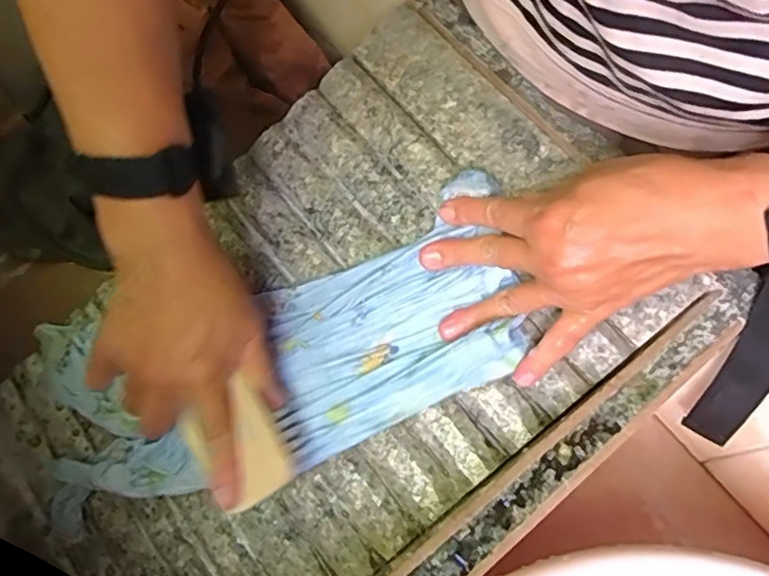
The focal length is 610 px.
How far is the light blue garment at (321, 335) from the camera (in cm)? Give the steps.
Edge pixels: (49, 466), (527, 338)
Actual size ≈ 35.2 cm
Apparent size = sqrt((527 - 49)^2 + (466 - 338)^2) = 495 px
Depth = focal length * actual size / apparent size = 610 * 35.2 / 495 = 43.4 cm
